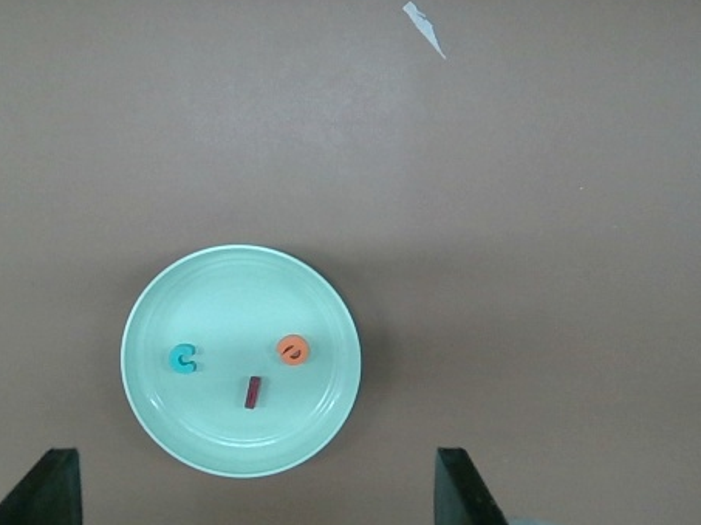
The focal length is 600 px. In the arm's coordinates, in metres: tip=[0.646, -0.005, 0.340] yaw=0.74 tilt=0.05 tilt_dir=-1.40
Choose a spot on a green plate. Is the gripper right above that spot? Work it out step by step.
Green plate: pixel (228, 301)
Spot straight below the gripper: (294, 260)
Offset right in the picture ≈ -0.058 m
Offset up in the picture ≈ -0.037 m
Picture right, in the arm's axes = (cos(yaw), sin(yaw)) = (cos(0.74), sin(0.74)) = (0.738, 0.674)
Picture up, in the arm's axes = (-sin(yaw), cos(yaw)) = (-0.674, 0.738)
Move = offset right * picture right + offset up * picture up = -0.058 * (0.738, 0.674) + (-0.037) * (-0.674, 0.738) = (-0.018, -0.066) m
Target = tip + move = (0.646, -0.005) + (-0.018, -0.066) = (0.628, -0.071) m
Distance to move = sqrt((-0.018)^2 + (-0.066)^2) = 0.068 m
Lined up (within 0.02 m)? 0.068 >= 0.02, so no
